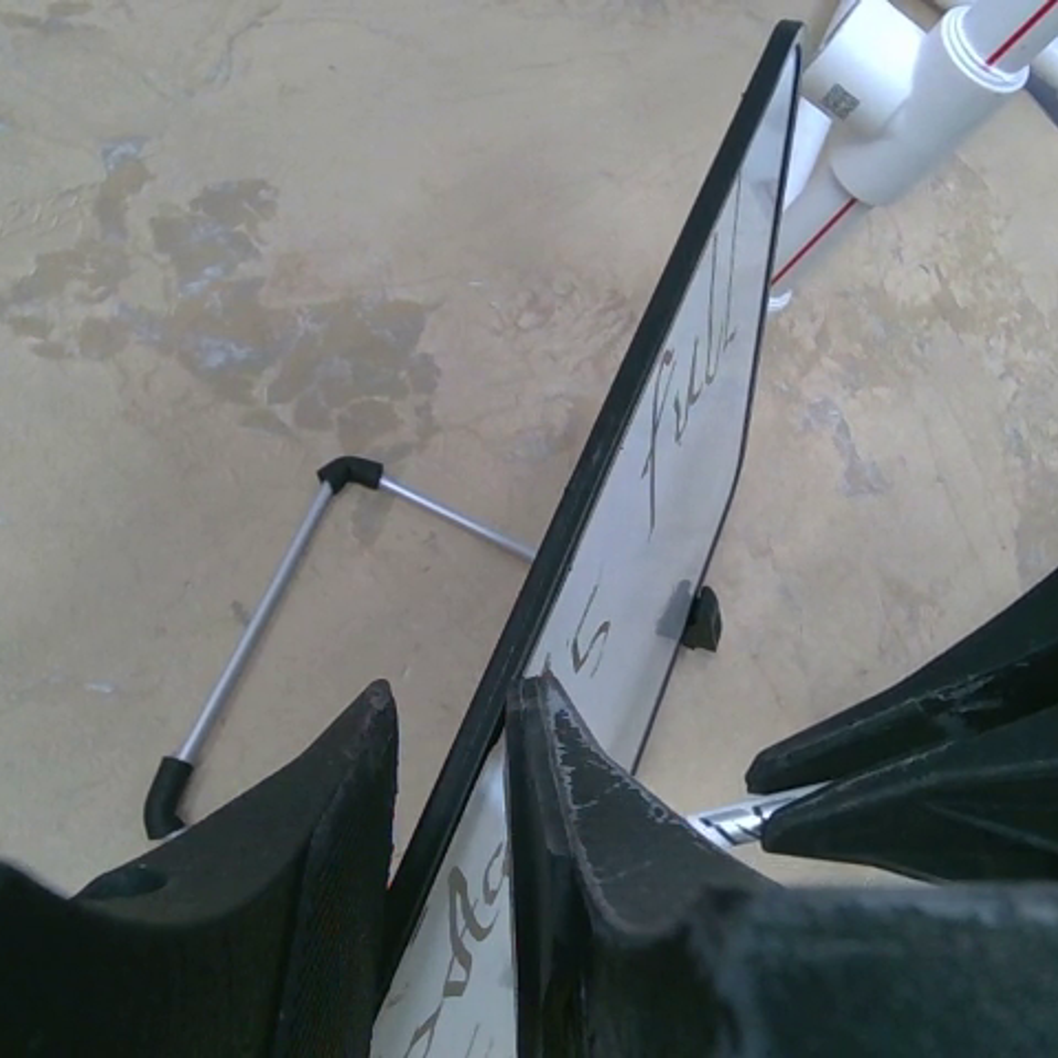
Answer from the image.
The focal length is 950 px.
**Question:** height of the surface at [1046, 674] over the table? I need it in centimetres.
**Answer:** 18.2

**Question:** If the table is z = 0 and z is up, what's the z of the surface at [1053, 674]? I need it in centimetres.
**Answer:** 18.2

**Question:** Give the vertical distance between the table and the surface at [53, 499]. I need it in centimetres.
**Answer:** 0.0

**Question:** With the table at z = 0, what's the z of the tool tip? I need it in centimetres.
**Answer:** 20.2

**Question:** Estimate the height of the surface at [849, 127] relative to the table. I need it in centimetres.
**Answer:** 14.3

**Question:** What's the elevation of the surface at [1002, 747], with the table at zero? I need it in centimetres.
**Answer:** 18.3

